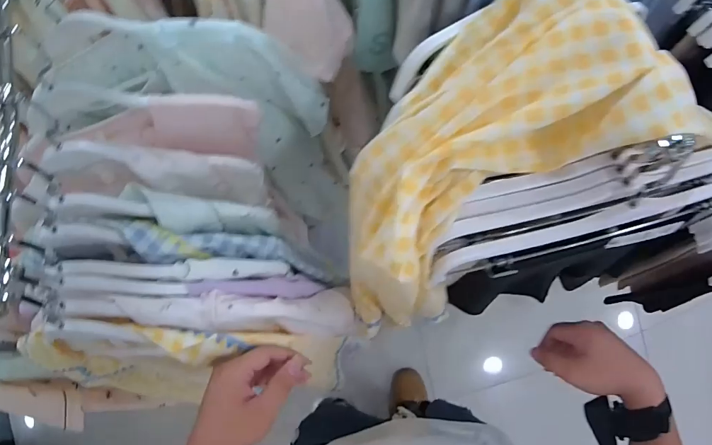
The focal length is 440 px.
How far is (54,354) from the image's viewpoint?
381 mm

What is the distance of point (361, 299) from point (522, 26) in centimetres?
34.6

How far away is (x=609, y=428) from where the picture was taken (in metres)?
0.35

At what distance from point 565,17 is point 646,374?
13.24 inches

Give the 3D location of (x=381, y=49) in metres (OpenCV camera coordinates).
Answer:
(0.035, -0.249, 0.597)

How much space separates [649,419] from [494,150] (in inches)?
11.96

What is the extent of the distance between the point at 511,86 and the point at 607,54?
0.08 meters

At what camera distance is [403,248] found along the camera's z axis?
323 millimetres

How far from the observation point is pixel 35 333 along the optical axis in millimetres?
351

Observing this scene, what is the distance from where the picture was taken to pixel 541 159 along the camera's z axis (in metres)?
0.31

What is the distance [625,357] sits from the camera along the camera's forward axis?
14.12 inches

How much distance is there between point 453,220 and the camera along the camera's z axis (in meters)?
0.34

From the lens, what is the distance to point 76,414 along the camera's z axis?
56.7cm

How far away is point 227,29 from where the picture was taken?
0.42 metres

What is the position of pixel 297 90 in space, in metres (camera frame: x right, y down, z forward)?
(-0.075, -0.163, 0.523)

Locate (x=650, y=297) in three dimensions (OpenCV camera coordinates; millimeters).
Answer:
(578, 161, 713)
